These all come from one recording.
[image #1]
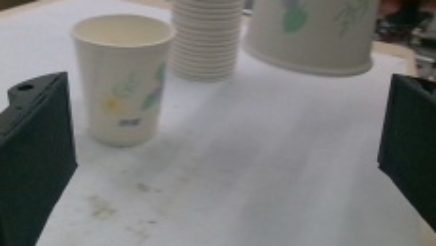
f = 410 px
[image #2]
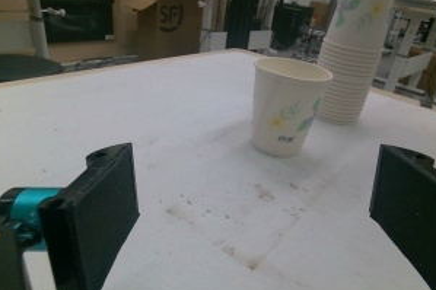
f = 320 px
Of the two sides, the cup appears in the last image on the right.
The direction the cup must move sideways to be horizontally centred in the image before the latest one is right.
